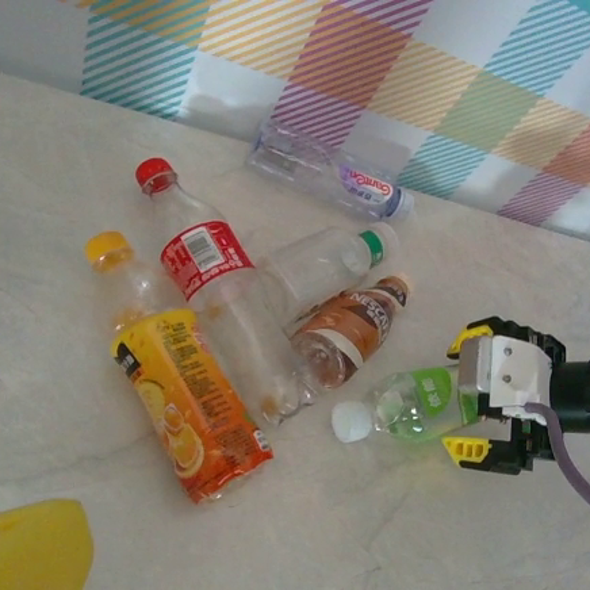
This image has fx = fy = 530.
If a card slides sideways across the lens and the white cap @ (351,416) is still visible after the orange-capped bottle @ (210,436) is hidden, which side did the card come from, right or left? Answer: left
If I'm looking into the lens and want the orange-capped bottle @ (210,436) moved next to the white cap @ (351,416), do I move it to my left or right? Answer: left
